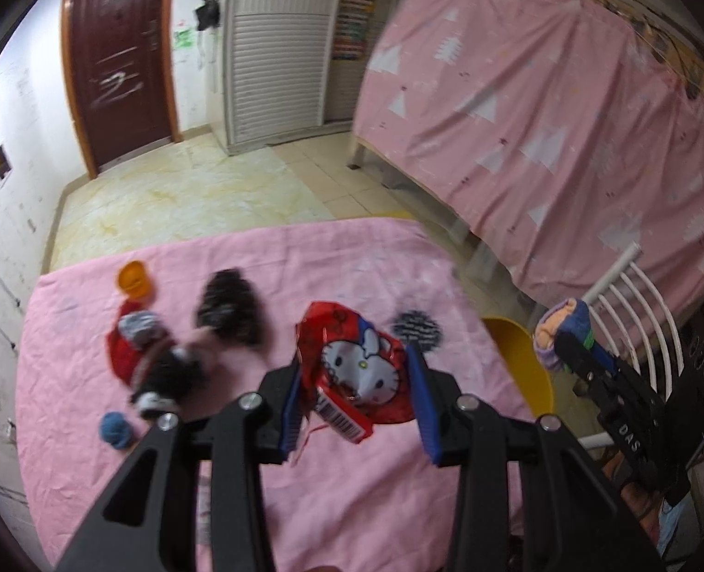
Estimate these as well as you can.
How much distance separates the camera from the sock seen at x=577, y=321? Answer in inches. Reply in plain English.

Close to 6.2 inches.

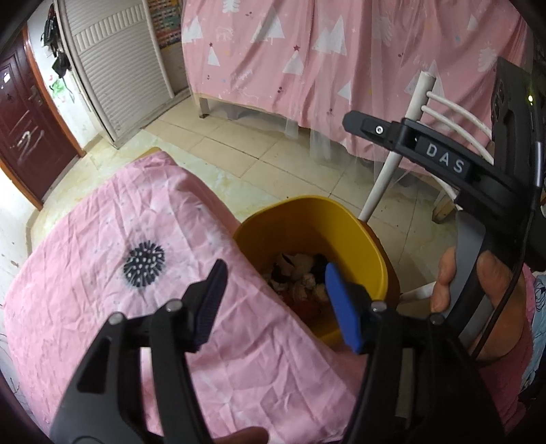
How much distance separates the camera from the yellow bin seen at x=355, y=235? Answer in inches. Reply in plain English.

Close to 13.2 inches.

